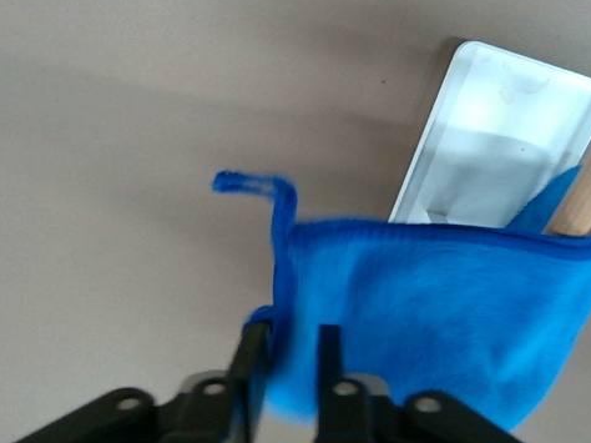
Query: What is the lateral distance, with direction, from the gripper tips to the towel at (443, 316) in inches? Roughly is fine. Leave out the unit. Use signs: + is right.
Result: 2
